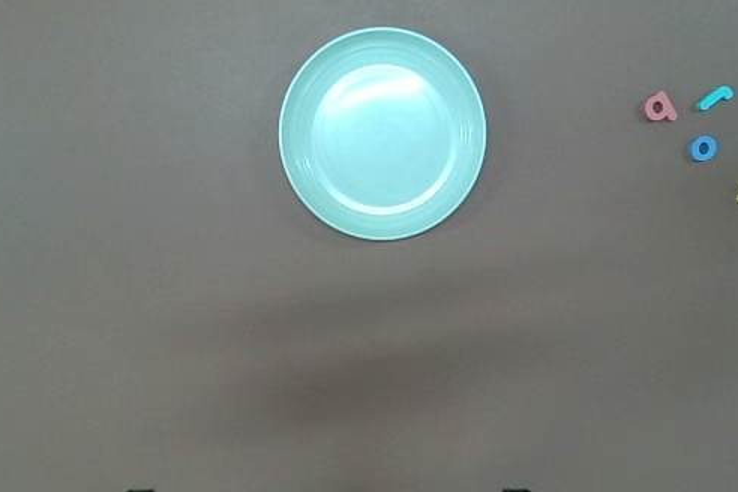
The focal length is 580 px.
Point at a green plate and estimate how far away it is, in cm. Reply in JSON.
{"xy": [381, 117], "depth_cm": 57.1}
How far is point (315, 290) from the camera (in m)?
0.613
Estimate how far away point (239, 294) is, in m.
0.612
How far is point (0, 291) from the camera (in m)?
0.607
